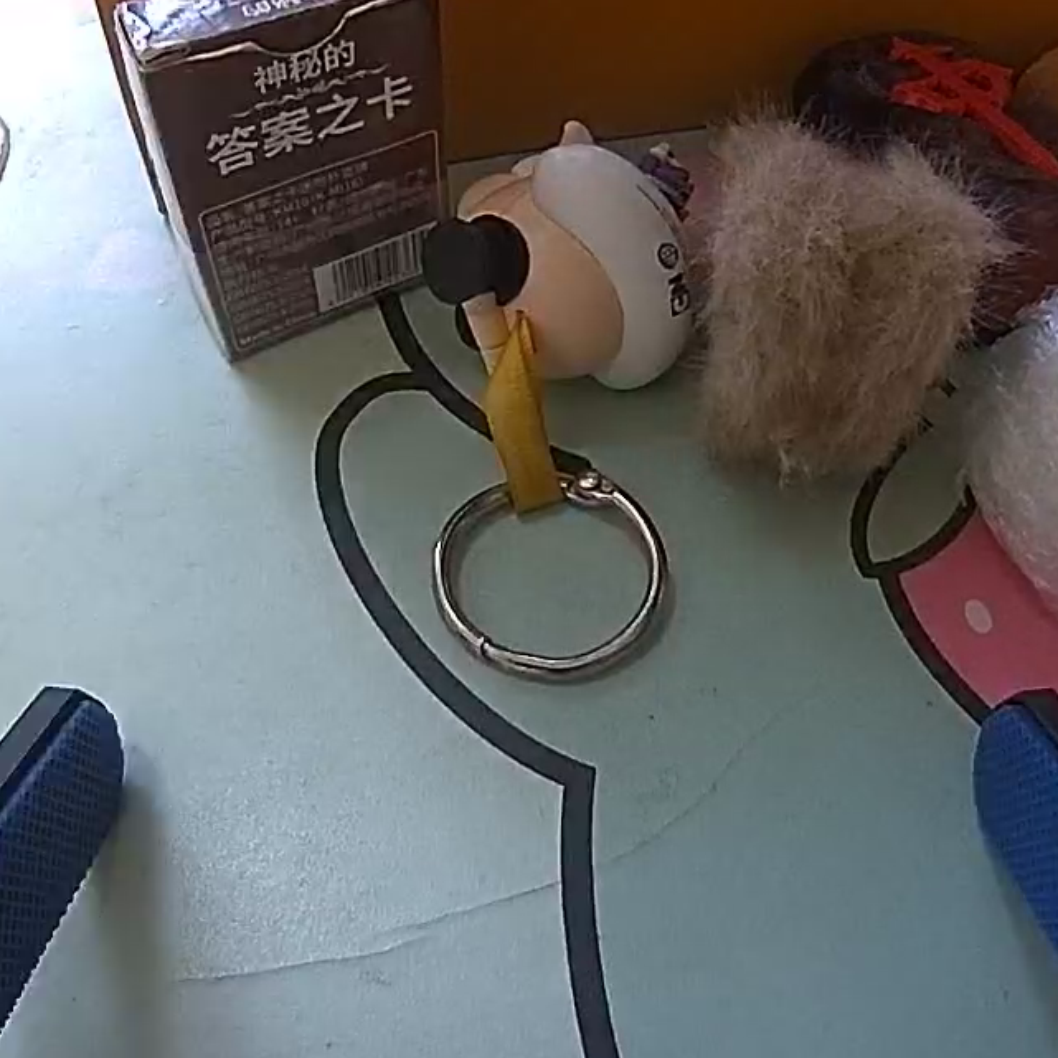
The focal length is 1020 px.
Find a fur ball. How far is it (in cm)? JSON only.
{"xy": [845, 271], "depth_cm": 10.7}
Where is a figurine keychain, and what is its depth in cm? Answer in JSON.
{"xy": [562, 256], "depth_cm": 12.5}
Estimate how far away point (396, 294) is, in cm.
16.0
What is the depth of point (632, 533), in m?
0.132
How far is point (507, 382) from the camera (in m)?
0.126
